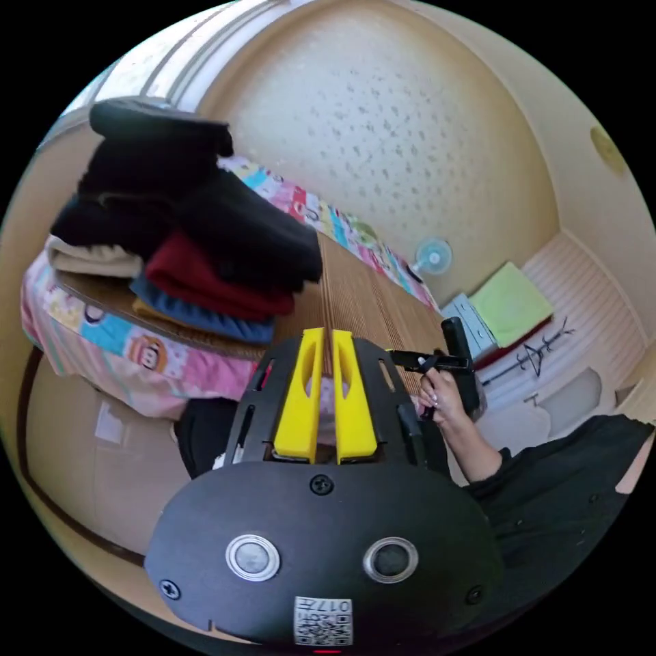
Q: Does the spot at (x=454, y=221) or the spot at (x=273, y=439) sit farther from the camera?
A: The spot at (x=454, y=221).
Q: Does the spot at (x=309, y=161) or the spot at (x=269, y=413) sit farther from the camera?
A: The spot at (x=309, y=161).
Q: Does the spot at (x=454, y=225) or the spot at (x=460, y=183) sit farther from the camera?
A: The spot at (x=454, y=225).
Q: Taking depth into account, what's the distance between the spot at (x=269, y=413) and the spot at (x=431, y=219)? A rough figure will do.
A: 7 ft.
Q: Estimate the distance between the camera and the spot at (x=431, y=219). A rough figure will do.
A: 5 ft.
